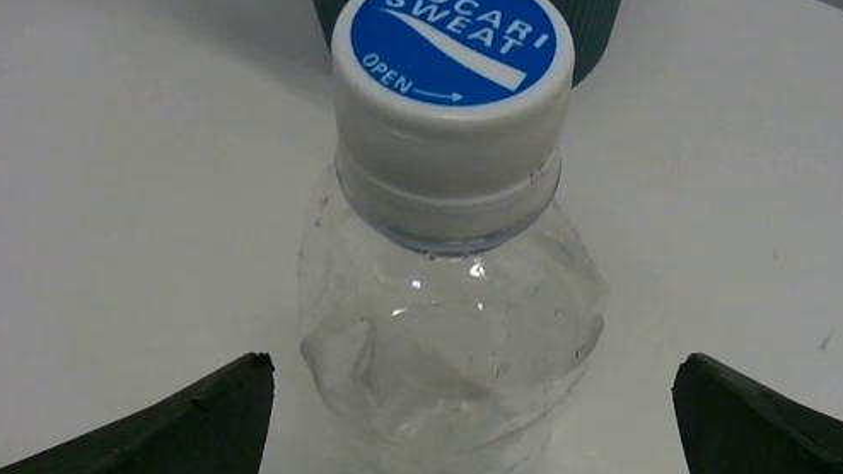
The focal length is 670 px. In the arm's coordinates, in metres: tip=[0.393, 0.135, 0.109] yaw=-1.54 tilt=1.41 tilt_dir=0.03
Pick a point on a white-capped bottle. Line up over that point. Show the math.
White-capped bottle: pixel (451, 290)
Where the gripper would land: (472, 375)
Offset right in the image ≈ -0.002 m
Offset up in the image ≈ -0.009 m, ignoring height (the point only appears above the landing spot because of the viewpoint)
Image right, in the arm's axes = (cos(yaw), sin(yaw)) = (cos(-1.54), sin(-1.54)) = (0.031, -1.000)
Image up, in the arm's axes = (-sin(yaw), cos(yaw)) = (1.000, 0.031)
Move = offset right * image right + offset up * image up = -0.002 * (0.031, -1.000) + (-0.009) * (1.000, 0.031) = (-0.009, 0.002) m
Target = tip + move = (0.393, 0.135) + (-0.009, 0.002) = (0.384, 0.137) m
Length of the move = sqrt((-0.009)^2 + 0.002^2) = 0.009 m
Lined up to begin with (within 0.02 m)? 0.009 < 0.02, so yes
